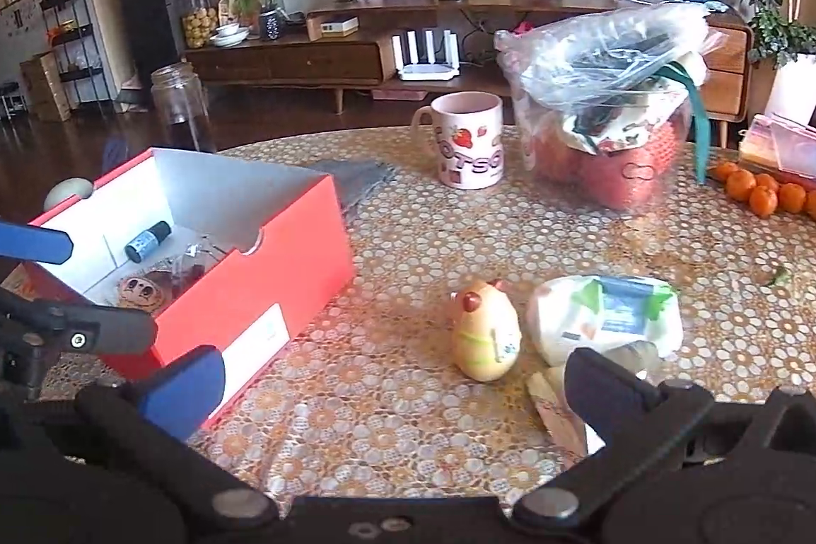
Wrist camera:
What does the yellow hamster toy measure across, in cm? Reply in plain English. The yellow hamster toy measures 4.7 cm across.
Length of the straight line joining the red cardboard box at pixel (254, 269) and the white-green packet at pixel (607, 319), in cm? Reply in plain English. distance from the red cardboard box to the white-green packet is roughly 25.6 cm
Camera-to-red cardboard box range, in cm? Reply in plain English. The estimated depth of the red cardboard box from the camera is 37.2 cm.
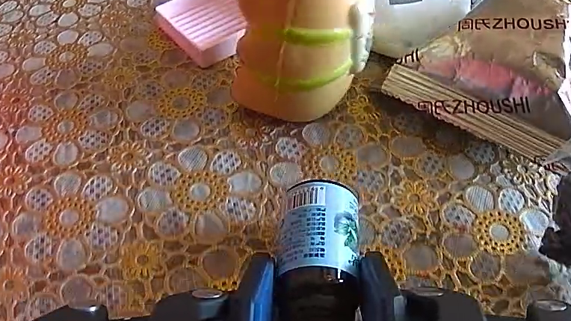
What does the blue-white label measure across, in cm? Reply in plain English. The blue-white label measures 2.1 cm across.
Length of the straight line joining the pink soap dish at pixel (202, 19) and the blue-white label at pixel (318, 255), in cm? Reply in plain English. distance from the pink soap dish to the blue-white label is roughly 14.7 cm
Camera-to-pink soap dish range, in cm? Reply in plain English. The estimated depth of the pink soap dish from the camera is 24.7 cm.
